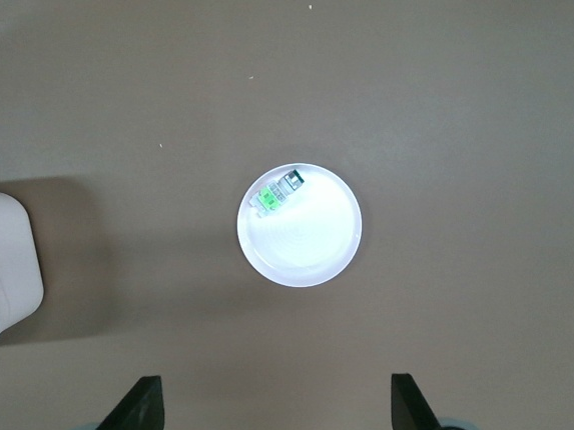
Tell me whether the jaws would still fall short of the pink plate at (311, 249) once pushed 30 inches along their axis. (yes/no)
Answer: no
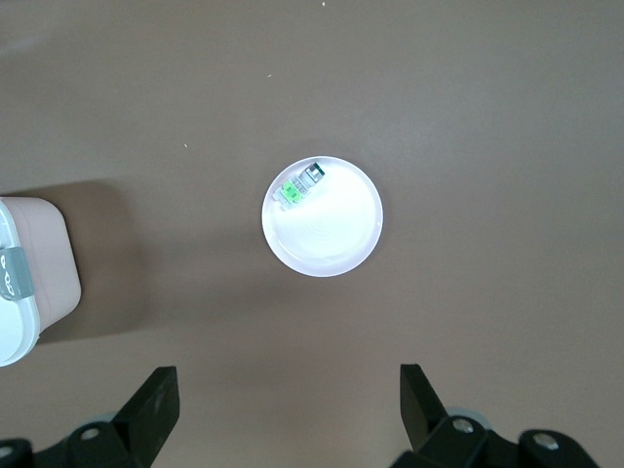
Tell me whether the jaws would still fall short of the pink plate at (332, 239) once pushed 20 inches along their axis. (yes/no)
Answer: no
